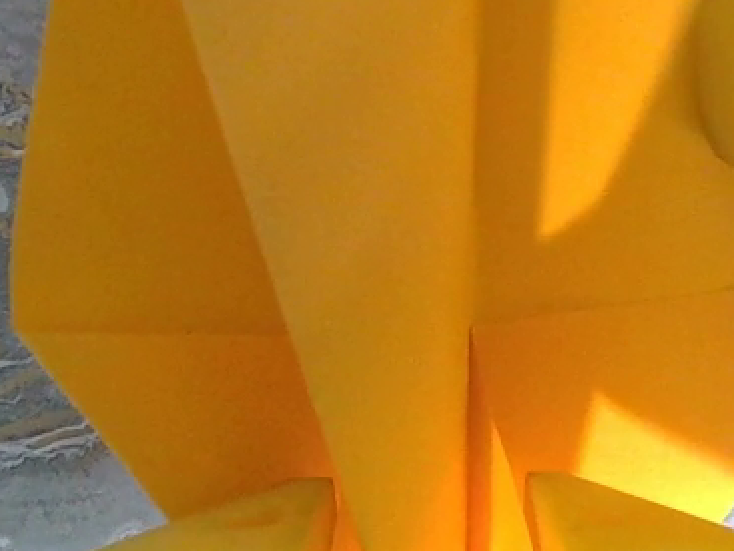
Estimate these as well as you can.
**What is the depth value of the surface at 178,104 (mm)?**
It's about 97 mm away.

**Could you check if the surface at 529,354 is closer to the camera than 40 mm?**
no

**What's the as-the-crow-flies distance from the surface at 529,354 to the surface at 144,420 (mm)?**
About 50 mm apart.

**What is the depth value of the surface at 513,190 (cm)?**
Its depth is about 10.0 cm.

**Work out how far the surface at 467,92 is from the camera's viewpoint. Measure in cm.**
Around 9.3 cm.

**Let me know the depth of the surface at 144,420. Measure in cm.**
Around 10.2 cm.

